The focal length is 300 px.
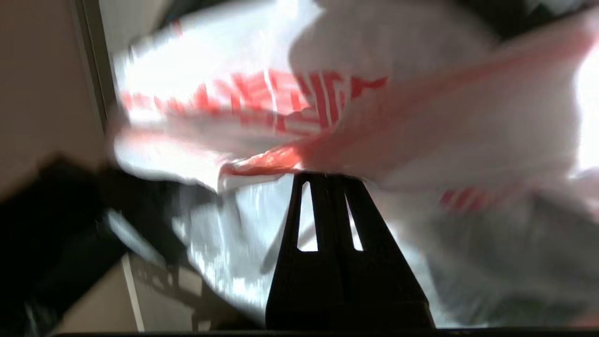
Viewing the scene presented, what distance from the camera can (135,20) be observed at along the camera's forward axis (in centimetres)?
48.5

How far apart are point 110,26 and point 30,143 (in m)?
0.229

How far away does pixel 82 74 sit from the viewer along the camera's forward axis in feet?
1.677

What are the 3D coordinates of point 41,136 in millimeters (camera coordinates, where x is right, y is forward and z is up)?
(-418, 482, 54)

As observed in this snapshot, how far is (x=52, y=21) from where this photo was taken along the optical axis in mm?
451

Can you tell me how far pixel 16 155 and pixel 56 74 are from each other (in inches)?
5.46

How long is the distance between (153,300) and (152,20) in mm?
668

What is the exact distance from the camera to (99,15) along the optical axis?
1.659 feet

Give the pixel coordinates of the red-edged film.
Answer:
[262,164]

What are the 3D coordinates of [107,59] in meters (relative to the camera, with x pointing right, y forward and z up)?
(-0.349, 0.541, 0.200)

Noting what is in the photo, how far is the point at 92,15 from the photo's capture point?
0.496 meters

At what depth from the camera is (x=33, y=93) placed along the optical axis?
0.455 meters

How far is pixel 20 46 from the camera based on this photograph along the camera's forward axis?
1.396 ft

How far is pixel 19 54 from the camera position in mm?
427
